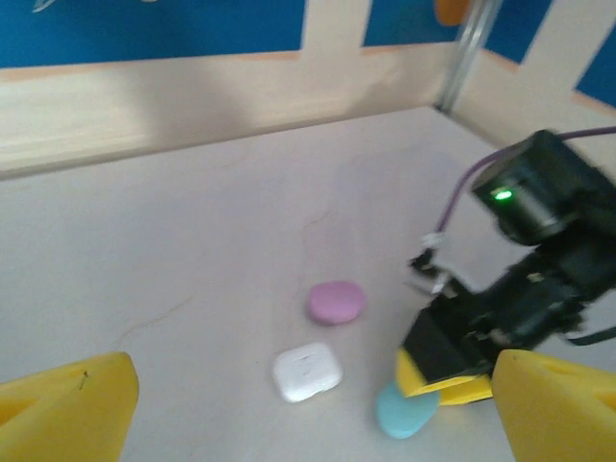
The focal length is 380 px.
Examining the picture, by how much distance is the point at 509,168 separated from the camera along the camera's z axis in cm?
26.0

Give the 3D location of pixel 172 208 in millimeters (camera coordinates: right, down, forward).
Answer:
(-177, -27, 492)

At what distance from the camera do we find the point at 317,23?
0.610 meters

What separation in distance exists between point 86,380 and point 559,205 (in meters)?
0.279

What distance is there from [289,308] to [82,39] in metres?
0.417

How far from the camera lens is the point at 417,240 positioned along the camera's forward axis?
1.662ft

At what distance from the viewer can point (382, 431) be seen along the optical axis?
1.051ft

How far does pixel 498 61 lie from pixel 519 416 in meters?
0.853

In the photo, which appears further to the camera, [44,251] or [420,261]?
[44,251]

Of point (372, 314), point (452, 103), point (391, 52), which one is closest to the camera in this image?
point (372, 314)

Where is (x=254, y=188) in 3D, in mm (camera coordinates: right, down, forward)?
(-78, -59, 545)

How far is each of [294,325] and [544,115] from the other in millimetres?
652

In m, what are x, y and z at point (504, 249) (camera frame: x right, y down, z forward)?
(0.269, 0.029, 0.516)

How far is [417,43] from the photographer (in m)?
0.745

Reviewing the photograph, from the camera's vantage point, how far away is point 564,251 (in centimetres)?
27.1

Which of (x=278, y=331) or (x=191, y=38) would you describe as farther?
(x=191, y=38)

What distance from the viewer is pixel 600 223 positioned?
0.248 metres

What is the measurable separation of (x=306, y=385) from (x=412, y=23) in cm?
67.8

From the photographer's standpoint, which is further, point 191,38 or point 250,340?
point 191,38

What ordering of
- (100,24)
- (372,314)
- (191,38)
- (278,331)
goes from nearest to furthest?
(278,331), (372,314), (100,24), (191,38)

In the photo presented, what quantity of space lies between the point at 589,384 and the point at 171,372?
1.084ft

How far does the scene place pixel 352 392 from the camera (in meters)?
0.342

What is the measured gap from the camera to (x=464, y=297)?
0.937ft
